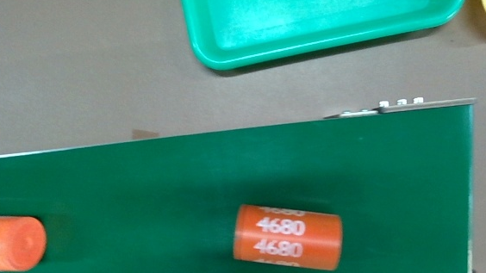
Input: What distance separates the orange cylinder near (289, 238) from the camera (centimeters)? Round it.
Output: ~25cm
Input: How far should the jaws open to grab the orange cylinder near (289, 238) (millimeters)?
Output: ~41mm
